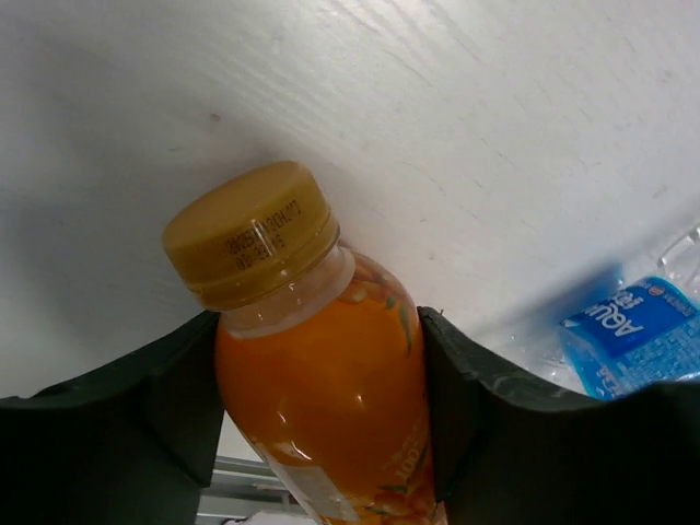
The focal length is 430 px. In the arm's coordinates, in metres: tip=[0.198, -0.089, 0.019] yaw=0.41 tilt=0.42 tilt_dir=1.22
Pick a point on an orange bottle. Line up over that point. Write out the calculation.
Orange bottle: pixel (319, 339)
Going straight down, the gripper lands at: (326, 314)
Gap right in the picture ≈ -0.011 m
Gap up in the picture ≈ 0.025 m, ignoring height (the point only appears below the landing spot because of the viewpoint)
Picture right, in the arm's axes = (cos(yaw), sin(yaw)) = (cos(0.41), sin(0.41)) = (0.917, 0.399)
Picture up, in the arm's axes = (-sin(yaw), cos(yaw)) = (-0.399, 0.917)
Move = gap right × picture right + gap up × picture up = -0.011 × (0.917, 0.399) + 0.025 × (-0.399, 0.917) = (-0.020, 0.019) m
Goal = tip + move = (0.198, -0.089) + (-0.020, 0.019) = (0.178, -0.070) m
Length of the move = √((-0.020)² + 0.019²) = 0.028 m
Lined up already (within 0.02 m)? 0.028 ≥ 0.02, so no
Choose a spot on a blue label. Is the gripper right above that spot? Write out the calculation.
Blue label: pixel (632, 339)
Going straight down, the gripper lands at: (326, 314)
Gap right in the picture ≈ 0.111 m
Gap up in the picture ≈ -0.016 m
Picture right, in the arm's axes = (cos(yaw), sin(yaw)) = (cos(0.41), sin(0.41)) = (0.917, 0.399)
Picture up, in the arm's axes = (-sin(yaw), cos(yaw)) = (-0.399, 0.917)
Move = gap right × picture right + gap up × picture up = 0.111 × (0.917, 0.399) + (-0.016) × (-0.399, 0.917) = (0.108, 0.030) m
Goal = tip + move = (0.198, -0.089) + (0.108, 0.030) = (0.306, -0.059) m
Length of the move = √(0.108² + 0.030²) = 0.112 m
Lined up (within 0.02 m)? 0.112 ≥ 0.02, so no
